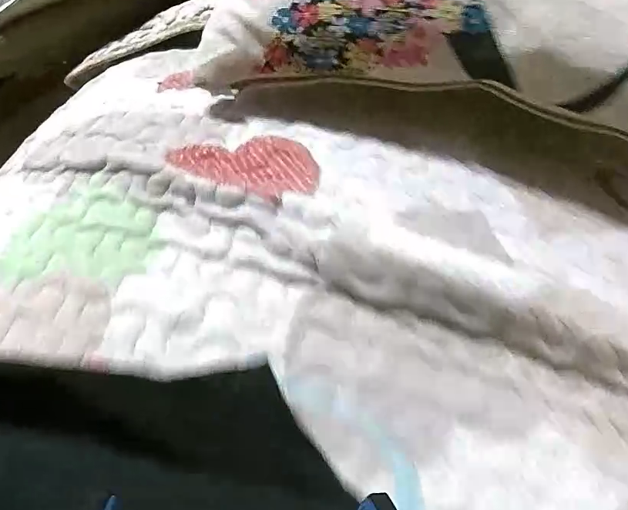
Of the point at (347, 294) and the pants at (14, 453), nearest the camera position is the pants at (14, 453).
The depth of the point at (407, 275) is 9 in.
The direct distance between the point at (3, 401) and the pants at (14, 453) works out to 1 in.
The distance separating the point at (105, 110) and the point at (407, 275) is roughly 10 in.
